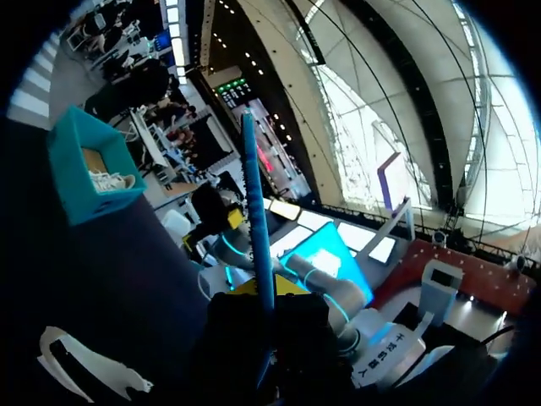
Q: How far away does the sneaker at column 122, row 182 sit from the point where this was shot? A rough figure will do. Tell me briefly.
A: 0.4 metres from the camera.
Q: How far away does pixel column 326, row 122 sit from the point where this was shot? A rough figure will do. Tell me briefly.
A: 5.2 metres from the camera.
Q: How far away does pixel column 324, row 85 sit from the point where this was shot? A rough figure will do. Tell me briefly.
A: 4.5 metres from the camera.
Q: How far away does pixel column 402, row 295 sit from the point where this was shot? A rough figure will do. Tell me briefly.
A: 1.6 metres from the camera.
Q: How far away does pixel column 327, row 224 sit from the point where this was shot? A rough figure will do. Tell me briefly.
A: 1.5 metres from the camera.
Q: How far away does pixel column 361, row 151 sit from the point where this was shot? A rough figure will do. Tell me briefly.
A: 4.7 metres from the camera.
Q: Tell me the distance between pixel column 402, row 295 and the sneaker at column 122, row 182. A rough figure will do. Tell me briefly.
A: About 2.8 metres apart.
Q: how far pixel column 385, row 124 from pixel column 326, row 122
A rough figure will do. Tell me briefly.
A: Roughly 2.1 metres.
